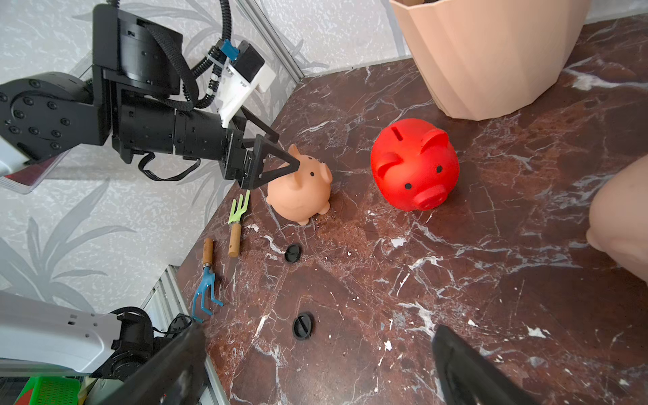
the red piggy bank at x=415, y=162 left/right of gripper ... Right
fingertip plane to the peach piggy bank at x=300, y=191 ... 28.3 cm
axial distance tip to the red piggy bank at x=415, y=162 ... 19.0 cm
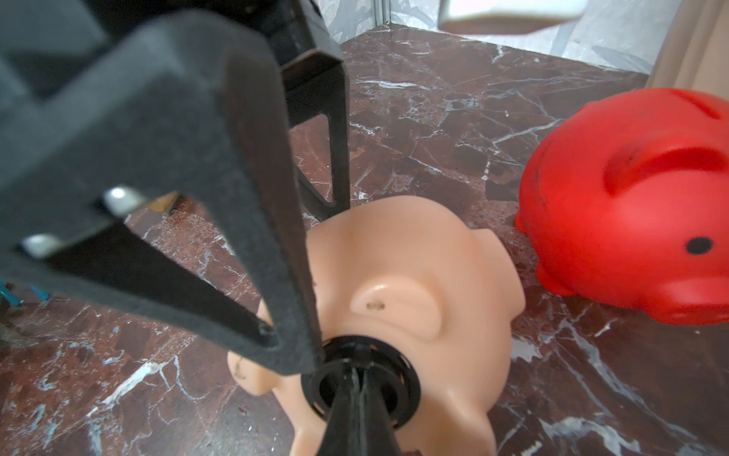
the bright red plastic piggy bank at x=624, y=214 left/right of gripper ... Right
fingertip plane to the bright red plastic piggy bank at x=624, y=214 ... 4.2 cm
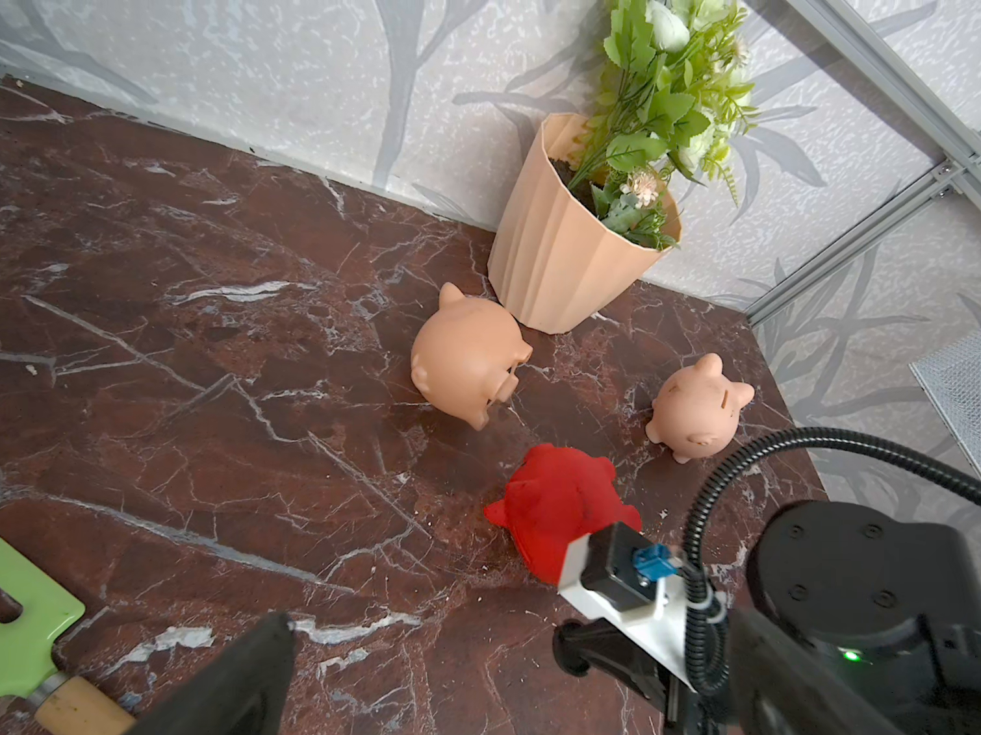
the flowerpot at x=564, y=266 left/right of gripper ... Right
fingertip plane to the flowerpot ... 42.4 cm
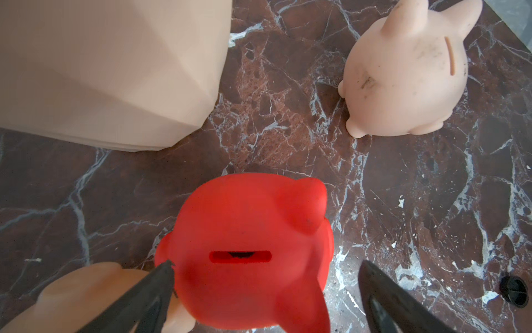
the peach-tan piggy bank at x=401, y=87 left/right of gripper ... Right
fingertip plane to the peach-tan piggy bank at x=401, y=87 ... 11.2 cm
